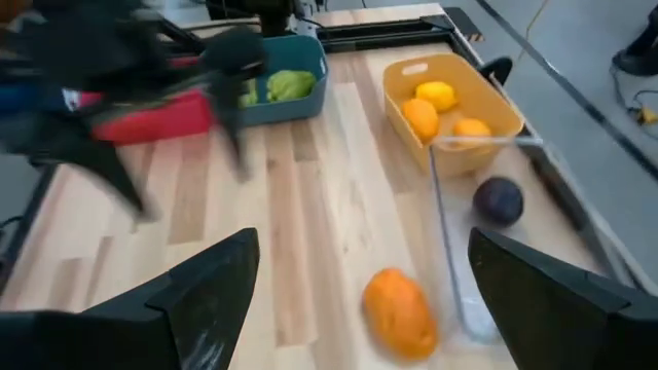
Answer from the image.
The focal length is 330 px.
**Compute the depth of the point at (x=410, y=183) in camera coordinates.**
The camera is 19.4 in from the point at (x=410, y=183).

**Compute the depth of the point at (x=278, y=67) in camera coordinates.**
The camera is 24.3 in from the point at (x=278, y=67).

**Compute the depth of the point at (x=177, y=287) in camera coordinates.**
The camera is 2.6 in from the point at (x=177, y=287).

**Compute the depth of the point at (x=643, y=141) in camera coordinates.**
The camera is 67.5 in from the point at (x=643, y=141).

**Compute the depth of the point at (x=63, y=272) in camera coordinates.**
The camera is 16.2 in from the point at (x=63, y=272).

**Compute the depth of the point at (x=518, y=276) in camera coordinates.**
The camera is 3.2 in from the point at (x=518, y=276).

